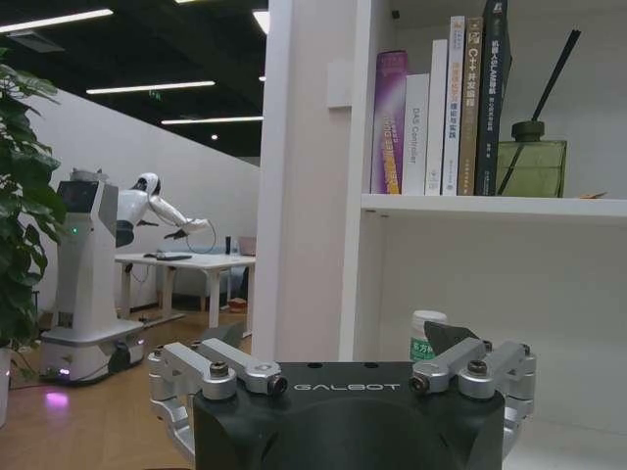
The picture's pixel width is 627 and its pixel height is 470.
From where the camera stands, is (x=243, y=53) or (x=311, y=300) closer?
(x=311, y=300)

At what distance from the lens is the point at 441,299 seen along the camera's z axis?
68.5cm

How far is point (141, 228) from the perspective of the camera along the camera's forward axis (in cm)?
412.0

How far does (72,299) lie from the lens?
93.04 inches

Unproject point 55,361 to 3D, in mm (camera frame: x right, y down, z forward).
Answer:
(-1576, 738, 2333)

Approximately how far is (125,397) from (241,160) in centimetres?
467.7

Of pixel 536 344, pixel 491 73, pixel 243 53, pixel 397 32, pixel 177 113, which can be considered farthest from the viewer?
pixel 177 113

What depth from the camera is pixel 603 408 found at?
24.07 inches

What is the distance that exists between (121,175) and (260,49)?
317.8cm

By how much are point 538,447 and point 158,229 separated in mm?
4360

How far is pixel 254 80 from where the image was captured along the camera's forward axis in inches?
245.95

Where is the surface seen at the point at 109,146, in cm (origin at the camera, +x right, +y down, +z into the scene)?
(-214.2, -98.7, 400.6)

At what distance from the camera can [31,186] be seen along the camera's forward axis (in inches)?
70.03

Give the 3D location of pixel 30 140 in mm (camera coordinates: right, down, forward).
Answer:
(-1408, -499, 1902)

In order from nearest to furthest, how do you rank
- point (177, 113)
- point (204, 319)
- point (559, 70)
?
point (559, 70) → point (204, 319) → point (177, 113)

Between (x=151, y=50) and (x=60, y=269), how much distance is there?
16.602 feet

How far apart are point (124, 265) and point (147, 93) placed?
4783mm

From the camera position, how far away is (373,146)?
53.9 centimetres

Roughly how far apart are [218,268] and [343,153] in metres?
2.52

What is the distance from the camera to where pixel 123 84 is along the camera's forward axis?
22.129 feet

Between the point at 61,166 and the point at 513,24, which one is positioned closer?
the point at 513,24

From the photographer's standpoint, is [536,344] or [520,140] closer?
[520,140]

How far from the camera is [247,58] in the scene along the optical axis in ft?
20.01
